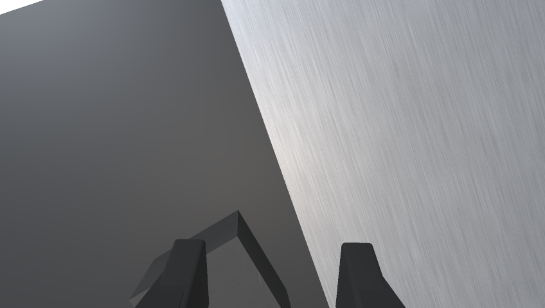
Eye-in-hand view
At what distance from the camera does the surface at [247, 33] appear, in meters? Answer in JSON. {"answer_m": 0.188}
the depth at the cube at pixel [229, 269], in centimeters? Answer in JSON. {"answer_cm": 15.1}
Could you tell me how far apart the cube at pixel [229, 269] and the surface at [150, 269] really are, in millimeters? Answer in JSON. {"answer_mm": 44}
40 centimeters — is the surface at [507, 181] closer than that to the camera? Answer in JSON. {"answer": true}
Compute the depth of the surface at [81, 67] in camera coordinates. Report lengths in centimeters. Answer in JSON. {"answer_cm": 18.4}
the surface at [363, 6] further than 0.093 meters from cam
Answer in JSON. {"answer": true}
